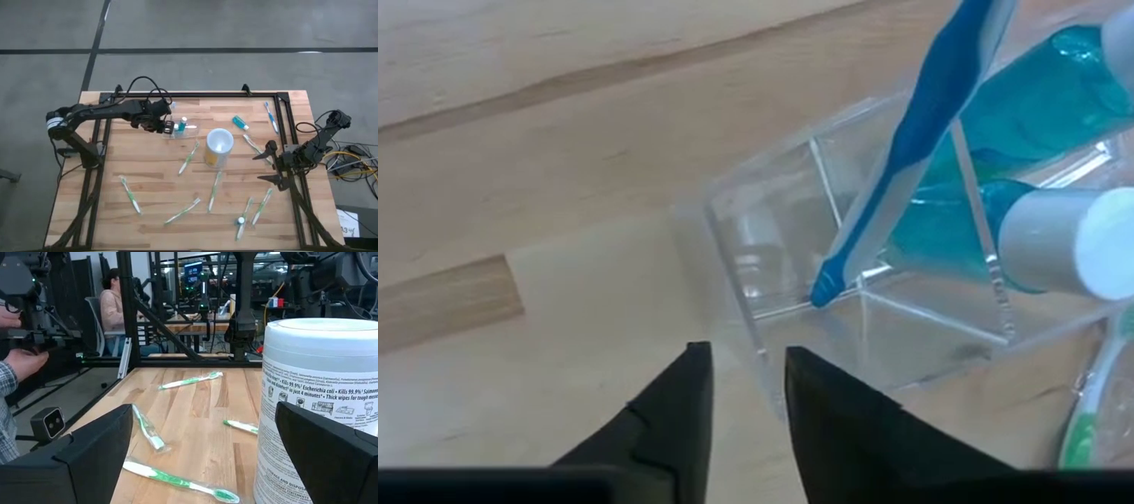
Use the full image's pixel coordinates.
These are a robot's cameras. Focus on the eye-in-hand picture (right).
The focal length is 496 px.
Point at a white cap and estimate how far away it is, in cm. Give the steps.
Location: (1084, 241)
Opposite edges: (1083, 190), (1083, 295)
Apparent span = 295 − 190 = 105 px
Physical span ≈ 2.2 cm
Depth = focal length × physical span ÷ apparent span = 496 × 2.2 ÷ 105 = 10.4 cm
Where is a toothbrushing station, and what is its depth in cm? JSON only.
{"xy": [779, 183], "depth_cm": 18.2}
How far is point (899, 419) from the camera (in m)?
0.072
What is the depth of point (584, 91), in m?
0.168
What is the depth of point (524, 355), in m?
0.176
